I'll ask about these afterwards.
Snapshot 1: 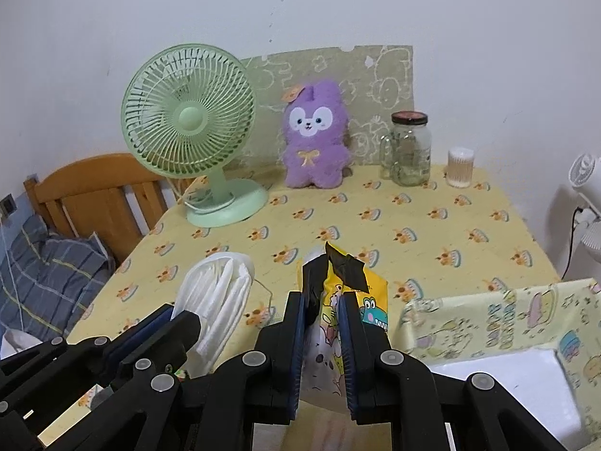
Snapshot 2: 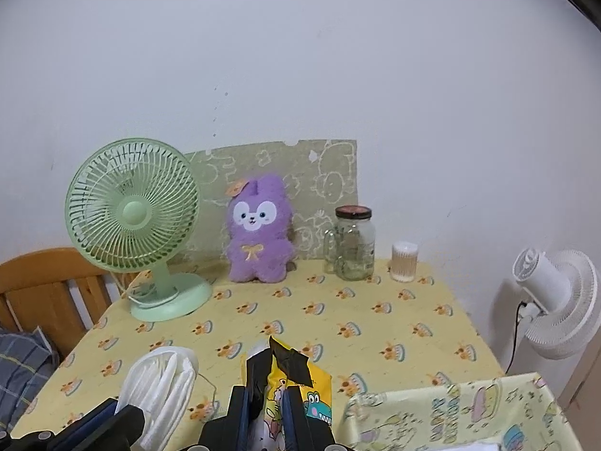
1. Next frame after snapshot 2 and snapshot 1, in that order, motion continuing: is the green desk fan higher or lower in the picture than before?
higher
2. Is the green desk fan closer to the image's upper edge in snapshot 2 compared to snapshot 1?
no
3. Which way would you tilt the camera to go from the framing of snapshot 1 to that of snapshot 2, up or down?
up
